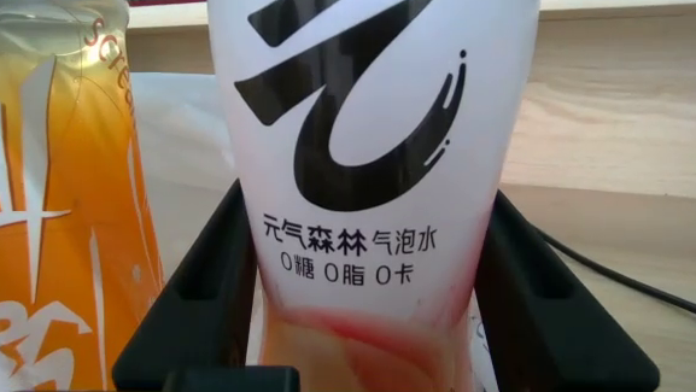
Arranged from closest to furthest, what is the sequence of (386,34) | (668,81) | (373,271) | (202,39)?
(386,34) < (373,271) < (668,81) < (202,39)

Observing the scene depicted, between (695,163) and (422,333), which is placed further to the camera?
(695,163)

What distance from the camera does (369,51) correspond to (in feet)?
0.20

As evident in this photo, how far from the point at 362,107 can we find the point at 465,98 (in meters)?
0.02

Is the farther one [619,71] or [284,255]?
[619,71]

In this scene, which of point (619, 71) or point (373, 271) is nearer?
point (373, 271)

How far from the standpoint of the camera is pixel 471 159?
7.4 cm

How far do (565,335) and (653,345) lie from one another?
17.1 centimetres

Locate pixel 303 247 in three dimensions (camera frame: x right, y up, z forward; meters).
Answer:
(-0.009, -0.011, 0.080)

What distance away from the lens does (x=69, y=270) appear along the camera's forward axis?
3.79 inches

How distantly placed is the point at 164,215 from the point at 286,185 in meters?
0.19

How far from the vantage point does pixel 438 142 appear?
69 mm

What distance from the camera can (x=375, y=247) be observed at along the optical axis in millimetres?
78

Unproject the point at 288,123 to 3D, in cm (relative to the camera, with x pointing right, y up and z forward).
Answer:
(-1.0, 1.3, 6.9)

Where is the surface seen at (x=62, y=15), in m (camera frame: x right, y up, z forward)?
(-0.062, 0.039, 0.083)

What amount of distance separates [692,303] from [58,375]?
298mm

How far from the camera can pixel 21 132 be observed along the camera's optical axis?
3.22 inches

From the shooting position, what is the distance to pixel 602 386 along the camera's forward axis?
0.211 ft

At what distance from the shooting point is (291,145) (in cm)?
7.0

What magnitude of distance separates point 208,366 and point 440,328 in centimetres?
5.3

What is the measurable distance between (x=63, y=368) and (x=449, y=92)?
4.56 inches

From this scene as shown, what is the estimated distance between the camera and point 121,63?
0.327ft

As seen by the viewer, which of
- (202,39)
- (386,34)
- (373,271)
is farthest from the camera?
(202,39)
